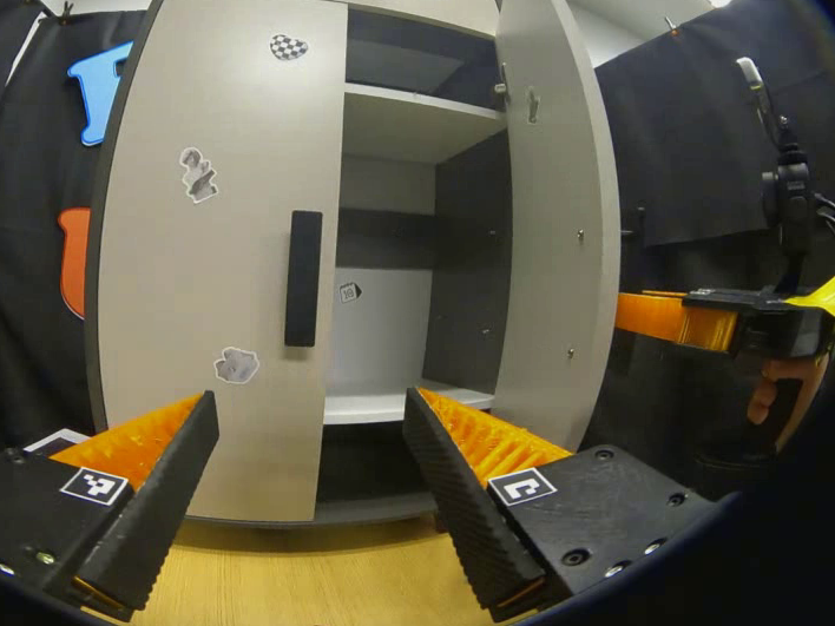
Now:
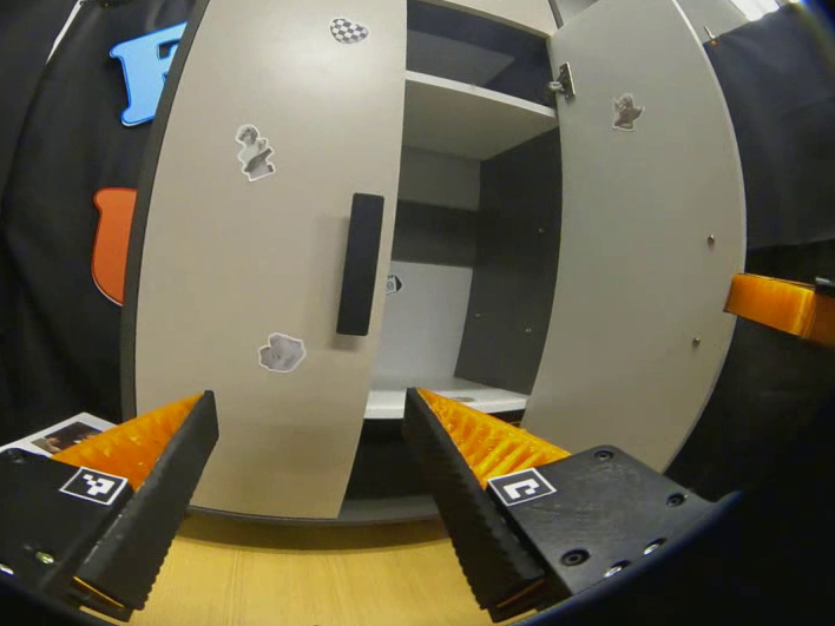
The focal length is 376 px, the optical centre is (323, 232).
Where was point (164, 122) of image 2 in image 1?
[112, 145]
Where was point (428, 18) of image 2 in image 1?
[373, 27]
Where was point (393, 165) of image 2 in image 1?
[333, 180]
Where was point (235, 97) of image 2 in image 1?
[178, 120]
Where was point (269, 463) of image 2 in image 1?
[238, 471]
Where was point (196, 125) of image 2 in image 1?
[142, 149]
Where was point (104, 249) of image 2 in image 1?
[70, 269]
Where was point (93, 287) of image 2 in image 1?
[63, 305]
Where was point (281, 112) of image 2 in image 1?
[222, 133]
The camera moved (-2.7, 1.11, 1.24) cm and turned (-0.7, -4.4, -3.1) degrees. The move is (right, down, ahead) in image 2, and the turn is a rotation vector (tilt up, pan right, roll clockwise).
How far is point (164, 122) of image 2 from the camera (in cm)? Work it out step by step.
Match in image 1: (112, 145)
Lens distortion: too large to triangulate
Depth by eye ~ 34.7 cm
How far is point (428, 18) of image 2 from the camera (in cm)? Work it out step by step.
Match in image 1: (373, 27)
Lens distortion: too large to triangulate
Depth by eye ~ 44.8 cm
